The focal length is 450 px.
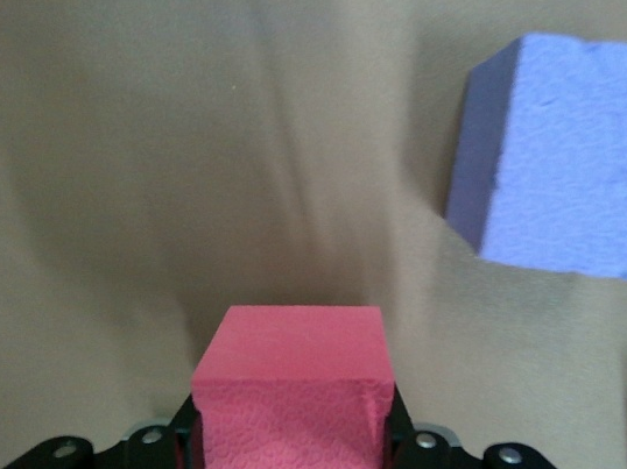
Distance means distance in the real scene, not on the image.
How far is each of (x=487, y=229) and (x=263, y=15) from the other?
11.5 cm

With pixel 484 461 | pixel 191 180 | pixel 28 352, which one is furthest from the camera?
pixel 28 352

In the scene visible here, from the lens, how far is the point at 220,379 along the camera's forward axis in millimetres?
121

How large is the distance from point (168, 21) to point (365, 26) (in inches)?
2.95

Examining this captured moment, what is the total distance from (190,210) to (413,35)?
110mm

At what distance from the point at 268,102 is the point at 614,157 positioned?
0.387ft

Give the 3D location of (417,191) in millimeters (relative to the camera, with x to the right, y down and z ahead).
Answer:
(41, -17, 176)

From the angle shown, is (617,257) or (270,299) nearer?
(617,257)

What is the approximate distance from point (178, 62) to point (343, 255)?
0.326 feet

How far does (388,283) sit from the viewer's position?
0.184 meters

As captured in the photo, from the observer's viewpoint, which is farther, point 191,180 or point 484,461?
point 191,180

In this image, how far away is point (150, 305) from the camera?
198mm

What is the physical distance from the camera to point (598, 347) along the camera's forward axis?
0.179 metres

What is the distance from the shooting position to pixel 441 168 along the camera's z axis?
0.568 ft

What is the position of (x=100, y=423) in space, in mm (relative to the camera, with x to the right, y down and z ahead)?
(-100, 89, 213)

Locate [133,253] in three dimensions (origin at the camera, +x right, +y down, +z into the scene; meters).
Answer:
(-0.077, 0.008, 0.194)

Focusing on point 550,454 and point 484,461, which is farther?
point 550,454

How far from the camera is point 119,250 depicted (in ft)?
0.639

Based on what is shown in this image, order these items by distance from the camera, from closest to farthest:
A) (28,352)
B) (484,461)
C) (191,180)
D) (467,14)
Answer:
(484,461), (467,14), (191,180), (28,352)

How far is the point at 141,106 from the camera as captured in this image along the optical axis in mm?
182

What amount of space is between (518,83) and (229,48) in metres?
0.109

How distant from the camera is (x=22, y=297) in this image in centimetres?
20.4

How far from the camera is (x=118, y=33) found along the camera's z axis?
6.98 inches
